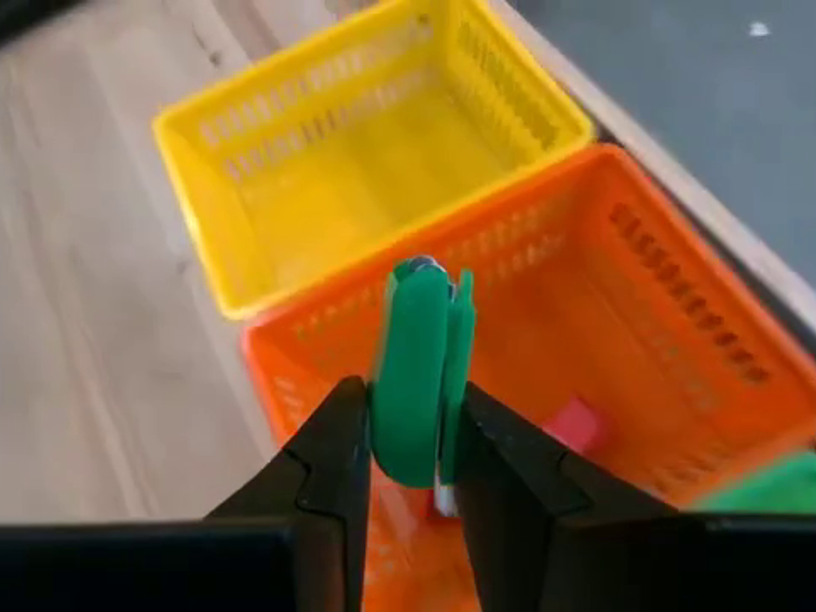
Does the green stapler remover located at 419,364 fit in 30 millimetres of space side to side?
Yes
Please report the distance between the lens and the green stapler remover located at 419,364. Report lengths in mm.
Approximately 89 millimetres
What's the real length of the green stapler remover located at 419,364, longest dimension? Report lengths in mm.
Approximately 37 millimetres
